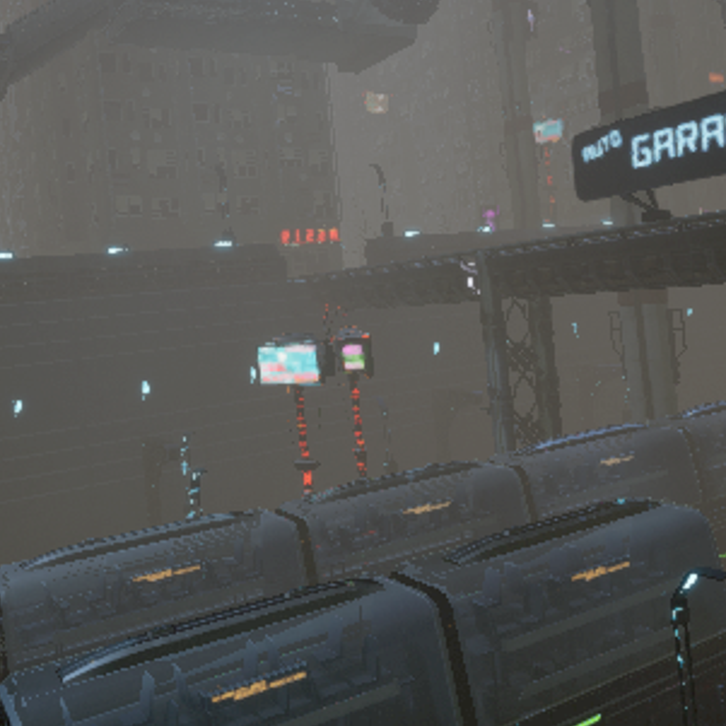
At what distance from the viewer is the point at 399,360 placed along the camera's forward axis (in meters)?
45.8

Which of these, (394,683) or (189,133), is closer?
(394,683)

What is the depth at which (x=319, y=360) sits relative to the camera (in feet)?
87.9

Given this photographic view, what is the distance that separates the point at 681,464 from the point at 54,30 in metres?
33.1

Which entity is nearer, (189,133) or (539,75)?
(189,133)

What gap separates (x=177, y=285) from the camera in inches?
1491

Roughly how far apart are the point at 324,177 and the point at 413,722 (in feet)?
145

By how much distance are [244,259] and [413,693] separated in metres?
27.6

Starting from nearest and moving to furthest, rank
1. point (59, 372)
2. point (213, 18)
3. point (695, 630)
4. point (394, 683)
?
point (394, 683) → point (695, 630) → point (59, 372) → point (213, 18)

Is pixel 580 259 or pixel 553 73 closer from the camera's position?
pixel 580 259

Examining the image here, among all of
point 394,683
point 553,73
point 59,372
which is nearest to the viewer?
point 394,683

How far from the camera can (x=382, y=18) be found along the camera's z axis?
44.0 meters

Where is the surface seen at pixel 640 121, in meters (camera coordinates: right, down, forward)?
(7.41, -6.80, 22.52)

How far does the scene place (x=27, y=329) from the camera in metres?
33.2

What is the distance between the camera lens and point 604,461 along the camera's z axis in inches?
1122

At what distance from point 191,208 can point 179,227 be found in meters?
1.55

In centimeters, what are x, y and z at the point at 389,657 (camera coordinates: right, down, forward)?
(37, 608, 1708)

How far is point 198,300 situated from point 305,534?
19.2 metres

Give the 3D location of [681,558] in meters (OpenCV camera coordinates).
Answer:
(7.53, 4.65, 21.15)

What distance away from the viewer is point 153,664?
20932 mm

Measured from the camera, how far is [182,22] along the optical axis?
38.7 m

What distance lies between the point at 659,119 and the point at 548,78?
59.7m

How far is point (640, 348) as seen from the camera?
126 feet
